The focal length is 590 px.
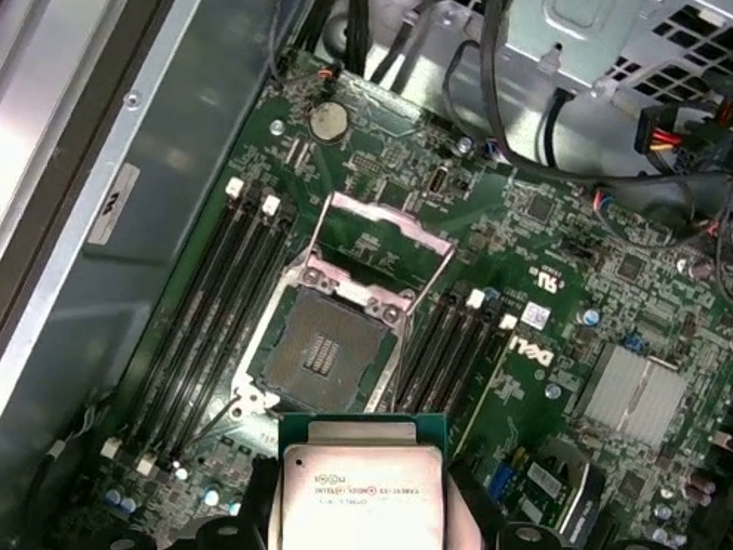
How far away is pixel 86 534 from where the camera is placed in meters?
0.301

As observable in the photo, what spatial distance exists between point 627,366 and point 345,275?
0.155 meters

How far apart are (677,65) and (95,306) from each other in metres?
0.292

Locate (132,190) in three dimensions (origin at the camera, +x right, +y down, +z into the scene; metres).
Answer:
(-0.085, -0.031, 0.208)

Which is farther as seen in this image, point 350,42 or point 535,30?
point 350,42

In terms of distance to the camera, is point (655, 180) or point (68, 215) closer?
point (68, 215)

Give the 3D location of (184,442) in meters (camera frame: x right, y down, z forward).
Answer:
(-0.097, 0.089, 0.304)

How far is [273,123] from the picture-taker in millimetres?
311

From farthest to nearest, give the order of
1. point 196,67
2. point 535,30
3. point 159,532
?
point 159,532 > point 535,30 > point 196,67

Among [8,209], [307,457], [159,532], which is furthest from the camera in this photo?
[8,209]

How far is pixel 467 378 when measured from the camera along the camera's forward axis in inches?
12.27

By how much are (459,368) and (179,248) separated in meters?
0.160

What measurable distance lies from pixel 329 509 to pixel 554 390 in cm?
20.3

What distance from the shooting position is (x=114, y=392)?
0.303 meters

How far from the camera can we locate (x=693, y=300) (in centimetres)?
32.7

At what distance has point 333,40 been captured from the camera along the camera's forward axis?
33.0 centimetres

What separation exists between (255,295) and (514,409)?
5.96 inches

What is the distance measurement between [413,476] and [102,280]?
0.142 metres

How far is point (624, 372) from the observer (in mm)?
313

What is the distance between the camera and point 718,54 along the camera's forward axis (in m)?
0.274

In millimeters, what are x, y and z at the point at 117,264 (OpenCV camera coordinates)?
(-99, -4, 228)

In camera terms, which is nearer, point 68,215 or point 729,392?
point 68,215

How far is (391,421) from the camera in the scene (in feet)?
0.513
